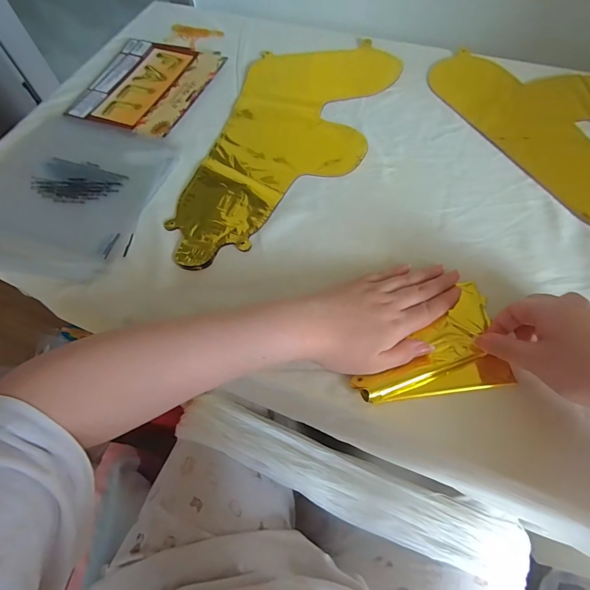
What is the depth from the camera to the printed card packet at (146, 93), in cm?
54.4
